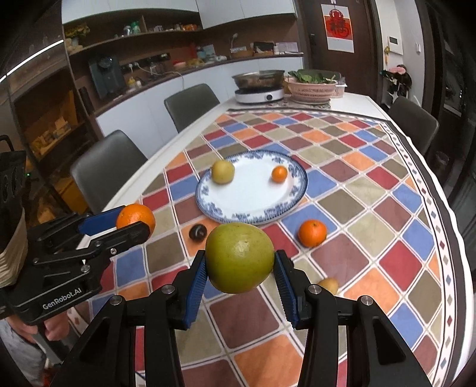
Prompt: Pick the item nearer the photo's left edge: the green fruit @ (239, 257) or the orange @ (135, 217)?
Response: the orange

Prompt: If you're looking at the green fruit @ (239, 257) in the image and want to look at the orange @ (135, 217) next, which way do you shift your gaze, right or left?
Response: left

